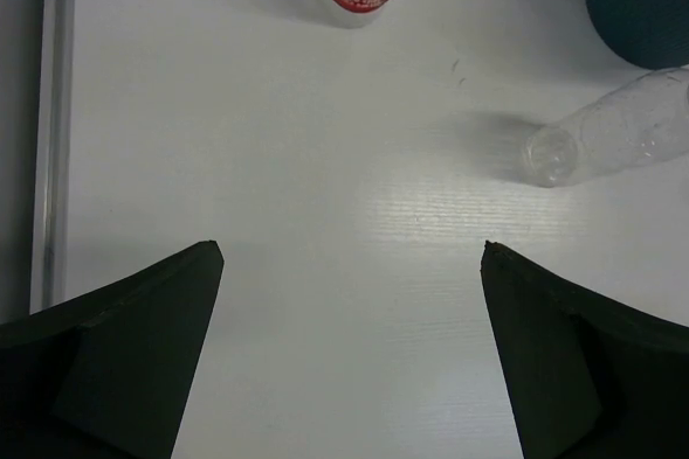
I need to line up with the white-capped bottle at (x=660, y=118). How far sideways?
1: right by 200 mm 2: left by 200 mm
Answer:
1
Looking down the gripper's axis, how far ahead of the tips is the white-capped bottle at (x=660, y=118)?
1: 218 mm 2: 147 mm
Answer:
2
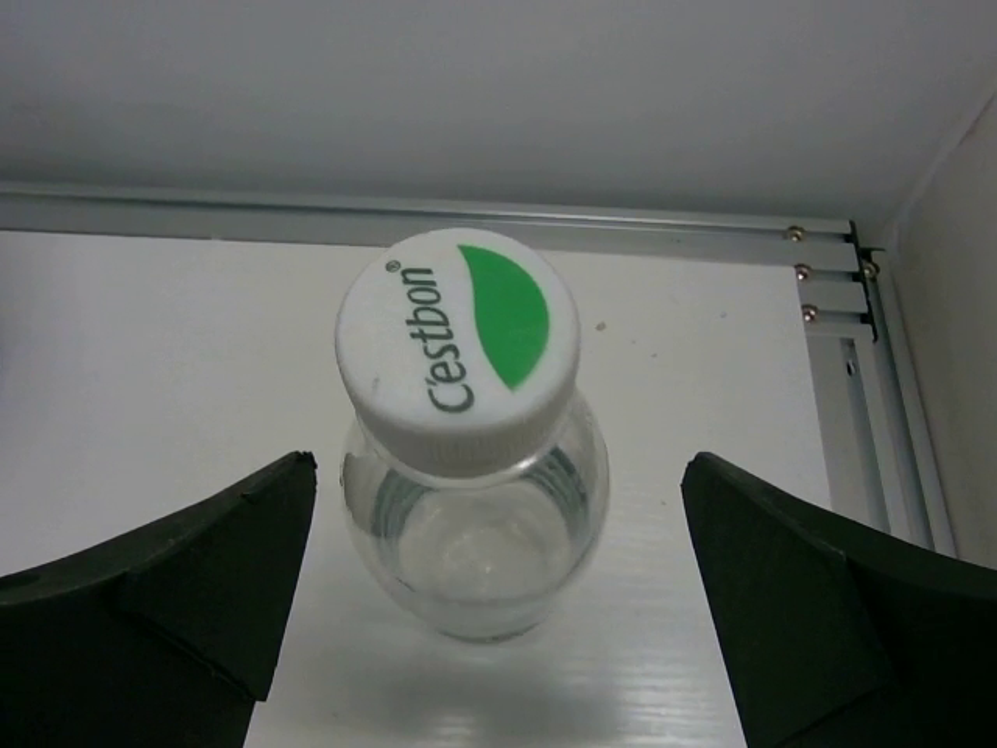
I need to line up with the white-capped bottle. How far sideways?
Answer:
left by 2 mm
